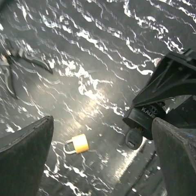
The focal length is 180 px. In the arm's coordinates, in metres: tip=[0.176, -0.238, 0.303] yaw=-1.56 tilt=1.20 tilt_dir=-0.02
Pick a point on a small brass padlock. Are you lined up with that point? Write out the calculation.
Small brass padlock: at (77, 144)
Spot straight below the gripper: (94, 144)
Offset right in the picture ≈ -0.040 m
Offset up in the picture ≈ 0.000 m
Picture right, in the arm's axes = (cos(yaw), sin(yaw)) = (cos(-1.56), sin(-1.56)) = (0.011, -1.000)
Picture up, in the arm's axes = (-sin(yaw), cos(yaw)) = (1.000, 0.011)
Move = offset right * picture right + offset up * picture up = -0.040 * (0.011, -1.000) + 0.000 * (1.000, 0.011) = (0.000, 0.040) m
Target = tip + move = (0.176, -0.238) + (0.000, 0.040) = (0.176, -0.198) m
Distance to move = sqrt(0.000^2 + 0.040^2) = 0.040 m
Lined up (within 0.02 m)? 0.040 >= 0.02, so no
